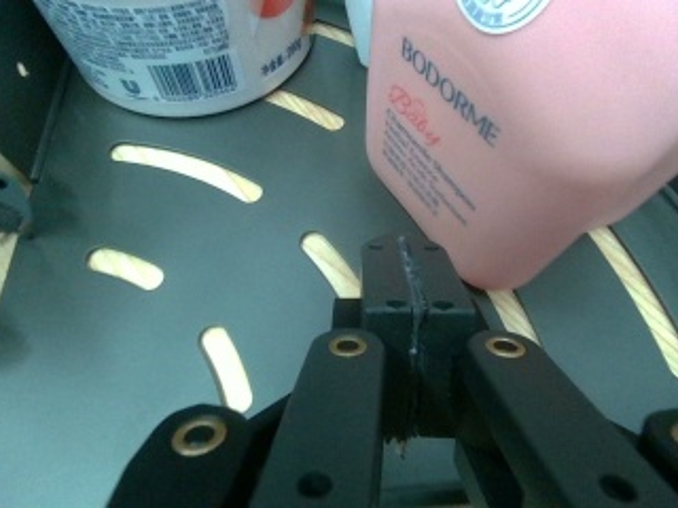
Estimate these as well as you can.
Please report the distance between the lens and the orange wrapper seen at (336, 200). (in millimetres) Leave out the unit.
can't see any orange wrapper
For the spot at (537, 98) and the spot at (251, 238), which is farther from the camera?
spot at (251, 238)
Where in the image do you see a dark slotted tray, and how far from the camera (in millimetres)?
(117, 318), 134 millimetres
